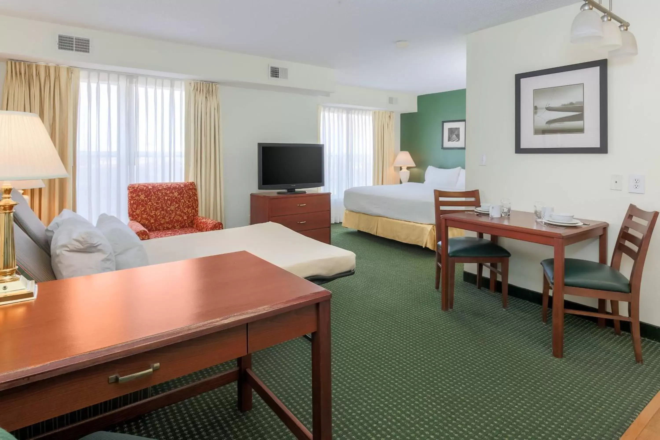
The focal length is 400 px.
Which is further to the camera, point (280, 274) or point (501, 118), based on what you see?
point (501, 118)

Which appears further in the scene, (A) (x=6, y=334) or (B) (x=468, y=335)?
(B) (x=468, y=335)

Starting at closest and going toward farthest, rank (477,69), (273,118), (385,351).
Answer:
(385,351) < (477,69) < (273,118)

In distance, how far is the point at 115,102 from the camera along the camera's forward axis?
454 cm

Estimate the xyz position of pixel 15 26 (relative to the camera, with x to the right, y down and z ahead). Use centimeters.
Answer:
(-283, -175, 361)

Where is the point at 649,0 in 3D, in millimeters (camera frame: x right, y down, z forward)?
(2107, -1449, 2637)

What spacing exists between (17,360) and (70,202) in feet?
13.0

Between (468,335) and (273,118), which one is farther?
(273,118)

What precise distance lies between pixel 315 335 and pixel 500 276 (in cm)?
286

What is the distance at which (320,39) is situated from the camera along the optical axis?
4238 mm

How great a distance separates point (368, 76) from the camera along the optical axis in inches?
240

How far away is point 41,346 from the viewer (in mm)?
951

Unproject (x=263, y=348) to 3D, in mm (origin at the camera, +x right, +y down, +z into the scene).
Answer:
(-200, 387, 1207)

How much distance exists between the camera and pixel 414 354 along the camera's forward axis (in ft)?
8.34

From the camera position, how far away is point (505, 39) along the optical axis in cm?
355

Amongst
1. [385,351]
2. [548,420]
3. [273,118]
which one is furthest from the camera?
[273,118]

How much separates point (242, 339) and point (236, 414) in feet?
3.25

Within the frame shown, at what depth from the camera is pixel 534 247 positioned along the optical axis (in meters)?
3.46

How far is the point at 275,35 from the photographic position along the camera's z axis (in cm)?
412

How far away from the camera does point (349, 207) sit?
21.7ft

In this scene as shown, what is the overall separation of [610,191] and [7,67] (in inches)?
213

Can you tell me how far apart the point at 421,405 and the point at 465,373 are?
444 millimetres

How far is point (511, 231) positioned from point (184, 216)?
3.51 m
